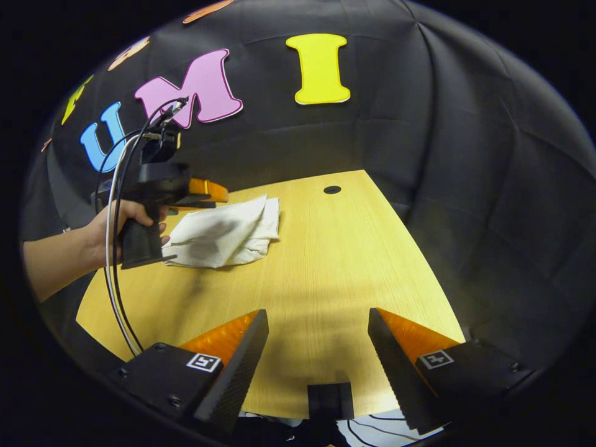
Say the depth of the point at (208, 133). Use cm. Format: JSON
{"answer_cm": 54.3}
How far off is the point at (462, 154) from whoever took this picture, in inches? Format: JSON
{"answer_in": 16.3}
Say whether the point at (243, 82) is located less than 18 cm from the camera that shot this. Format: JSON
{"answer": false}
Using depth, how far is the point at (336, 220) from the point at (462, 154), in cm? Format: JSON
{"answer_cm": 46.2}
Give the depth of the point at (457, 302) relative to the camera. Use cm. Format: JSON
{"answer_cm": 57.4}
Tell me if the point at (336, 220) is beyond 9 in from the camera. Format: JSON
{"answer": true}
